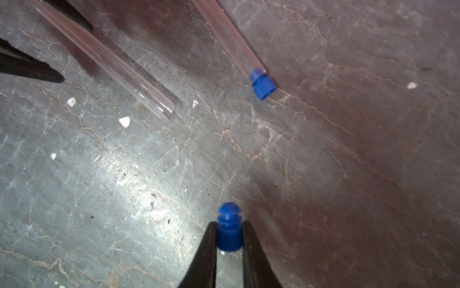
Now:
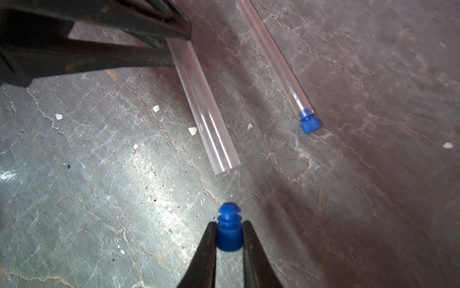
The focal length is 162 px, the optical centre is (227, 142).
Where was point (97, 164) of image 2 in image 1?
[5, 189]
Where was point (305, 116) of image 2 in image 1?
[256, 78]
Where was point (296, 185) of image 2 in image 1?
[258, 162]
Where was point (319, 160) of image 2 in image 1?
[280, 128]
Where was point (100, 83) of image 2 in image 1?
out of view
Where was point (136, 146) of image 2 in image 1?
[54, 155]
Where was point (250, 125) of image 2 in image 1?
[195, 102]
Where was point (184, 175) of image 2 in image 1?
[123, 178]
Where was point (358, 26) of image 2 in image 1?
out of view
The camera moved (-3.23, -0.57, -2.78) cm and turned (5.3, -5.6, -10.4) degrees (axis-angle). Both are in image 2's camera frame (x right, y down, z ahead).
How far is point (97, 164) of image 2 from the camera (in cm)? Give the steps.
Match in image 1: (5, 189)
Lens distortion: small
Corrected for the turn = (5, 189) rotated by (-5.3, 5.6, 10.4) degrees = (37, 163)
Shift in x = 37 - 97 = -60 px
Pixels from centre = 37 - 227 = -190 px
Depth = (focal length · move right - pixels from centre · move ahead) / shift = (162 · (-3.23) - (-190) · (-2.78)) / (-60) = (-523.26 - 528.2) / (-60) = -1051.46 / (-60) = 17.5 cm
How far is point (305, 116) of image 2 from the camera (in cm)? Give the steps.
Match in image 1: (256, 78)
Lens distortion: small
Corrected for the turn = (256, 78) rotated by (-5.3, 5.6, 10.4) degrees = (281, 101)
Shift in x = 281 - 305 = -24 px
Pixels from centre = 281 - 227 = 54 px
Depth = (focal length · move right - pixels from centre · move ahead) / shift = (162 · (-3.23) - 54 · (-2.78)) / (-24) = (-523.26 - (-150.12)) / (-24) = -373.14 / (-24) = 15.5 cm
